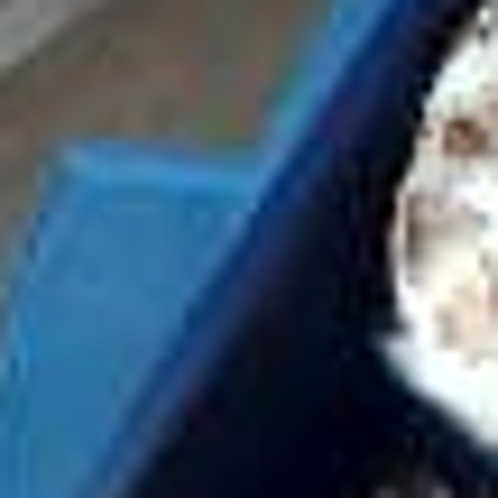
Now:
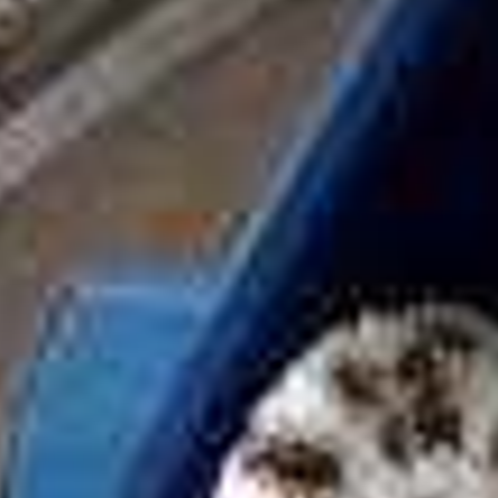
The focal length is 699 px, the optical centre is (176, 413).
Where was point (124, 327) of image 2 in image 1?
[126, 210]
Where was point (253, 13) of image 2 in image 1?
out of view
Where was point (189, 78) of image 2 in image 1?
out of view
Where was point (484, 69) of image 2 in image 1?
out of view
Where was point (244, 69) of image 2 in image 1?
out of view
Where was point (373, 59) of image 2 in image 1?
out of view
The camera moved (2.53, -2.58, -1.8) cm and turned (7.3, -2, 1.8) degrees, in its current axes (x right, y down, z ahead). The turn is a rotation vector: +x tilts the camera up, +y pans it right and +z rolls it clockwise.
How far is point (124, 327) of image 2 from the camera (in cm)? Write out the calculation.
Same point in image 1: (126, 210)
Lens distortion: too large to triangulate
Depth by eye ~ 74.4 cm
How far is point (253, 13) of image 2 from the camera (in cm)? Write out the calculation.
Same point in image 1: out of view, so can't triangulate
Depth by eye ~ 128.1 cm
